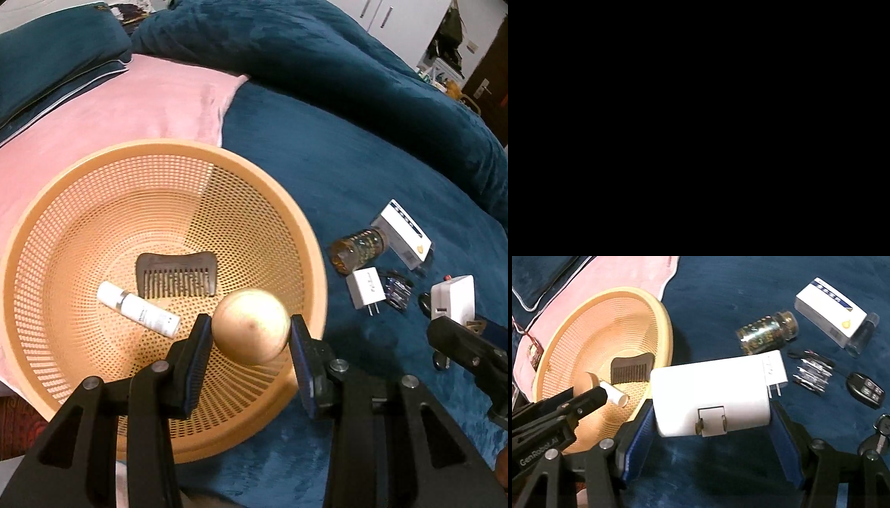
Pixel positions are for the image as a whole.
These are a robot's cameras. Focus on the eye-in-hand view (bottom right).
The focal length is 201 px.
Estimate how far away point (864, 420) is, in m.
0.201
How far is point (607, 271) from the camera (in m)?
0.555
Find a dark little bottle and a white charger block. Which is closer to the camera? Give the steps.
Dark little bottle: at (863, 335), depth: about 23.6 cm
White charger block: at (709, 396), depth: about 10.5 cm
Compare the depths: 10.5 < 23.6
Closer: white charger block
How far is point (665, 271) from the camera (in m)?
0.448
